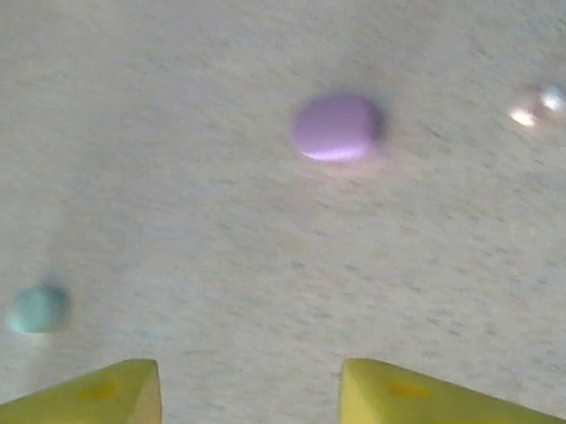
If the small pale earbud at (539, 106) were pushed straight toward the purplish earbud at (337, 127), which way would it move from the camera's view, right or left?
Left
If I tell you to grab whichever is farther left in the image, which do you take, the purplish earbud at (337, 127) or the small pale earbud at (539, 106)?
The purplish earbud
